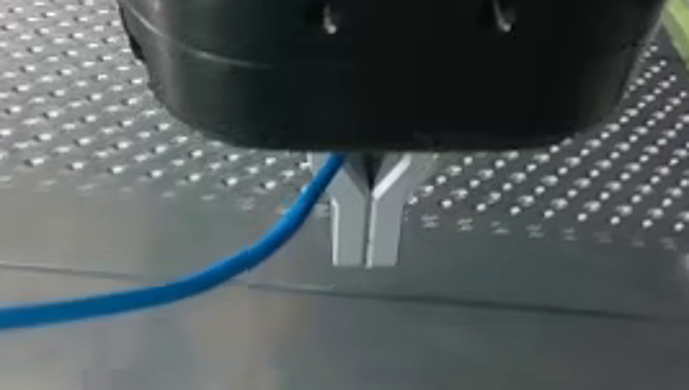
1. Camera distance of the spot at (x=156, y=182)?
40.3cm
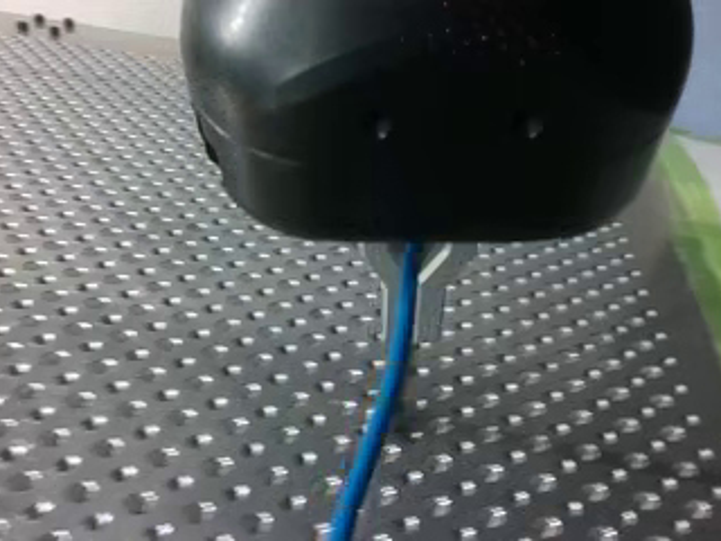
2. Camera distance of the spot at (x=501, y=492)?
25.0cm
